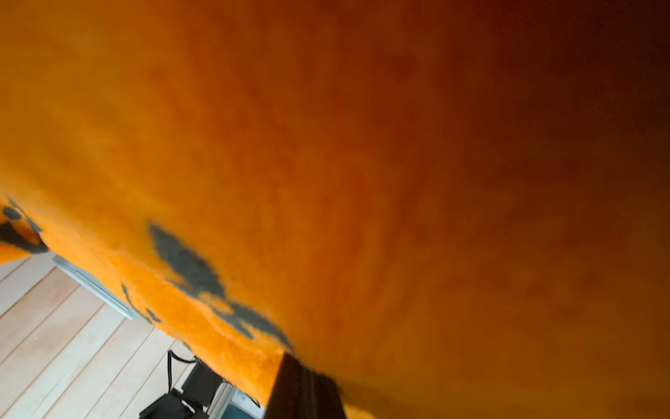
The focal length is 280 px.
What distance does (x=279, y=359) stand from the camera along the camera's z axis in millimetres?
111

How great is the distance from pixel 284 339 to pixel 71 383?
85.1 centimetres

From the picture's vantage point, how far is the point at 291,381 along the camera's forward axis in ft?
0.247

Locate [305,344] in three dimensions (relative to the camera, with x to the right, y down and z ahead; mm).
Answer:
(-9, 37, 84)

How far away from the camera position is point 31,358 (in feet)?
1.841

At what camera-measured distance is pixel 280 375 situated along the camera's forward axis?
7.7 cm

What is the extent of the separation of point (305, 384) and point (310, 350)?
0.034 feet

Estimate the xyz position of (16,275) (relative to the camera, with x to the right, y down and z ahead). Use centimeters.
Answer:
(-68.3, 13.2, 55.0)

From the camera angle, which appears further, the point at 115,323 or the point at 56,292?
the point at 115,323

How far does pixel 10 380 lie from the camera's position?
0.538m

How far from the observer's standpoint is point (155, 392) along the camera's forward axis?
73.4 centimetres

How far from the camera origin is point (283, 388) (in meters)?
0.072

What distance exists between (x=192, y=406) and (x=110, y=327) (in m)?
0.335

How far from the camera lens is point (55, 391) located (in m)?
0.587

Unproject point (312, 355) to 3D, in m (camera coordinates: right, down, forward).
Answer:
(-0.007, 0.039, 0.083)

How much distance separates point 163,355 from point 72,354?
0.202 m

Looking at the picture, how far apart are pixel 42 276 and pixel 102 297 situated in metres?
0.133

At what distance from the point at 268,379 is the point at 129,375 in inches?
32.22

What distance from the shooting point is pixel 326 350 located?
81 mm
